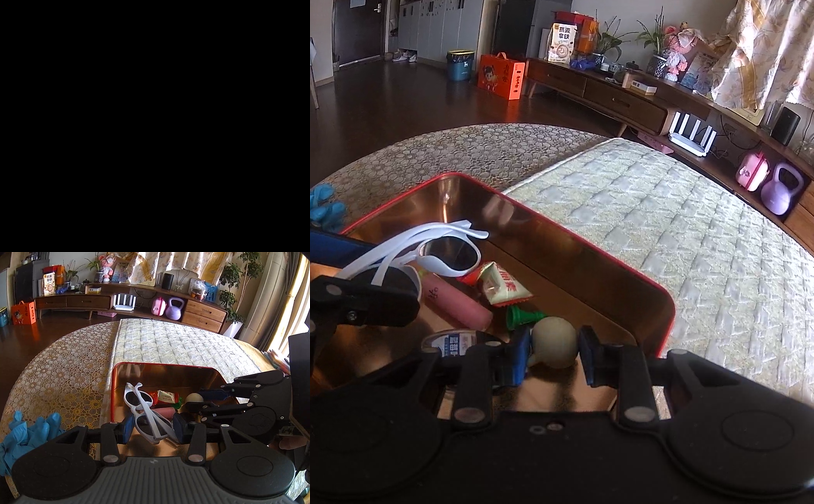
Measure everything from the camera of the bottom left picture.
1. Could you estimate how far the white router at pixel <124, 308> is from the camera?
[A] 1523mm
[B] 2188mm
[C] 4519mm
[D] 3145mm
A
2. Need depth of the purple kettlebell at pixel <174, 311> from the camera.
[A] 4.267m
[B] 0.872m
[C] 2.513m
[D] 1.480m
D
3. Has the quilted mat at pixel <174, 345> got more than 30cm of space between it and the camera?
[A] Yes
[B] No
A
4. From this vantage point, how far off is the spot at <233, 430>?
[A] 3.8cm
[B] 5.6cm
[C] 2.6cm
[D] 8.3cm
D
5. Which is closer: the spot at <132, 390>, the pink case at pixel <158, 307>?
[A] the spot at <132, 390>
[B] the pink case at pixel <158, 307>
A
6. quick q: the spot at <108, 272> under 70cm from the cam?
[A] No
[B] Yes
A
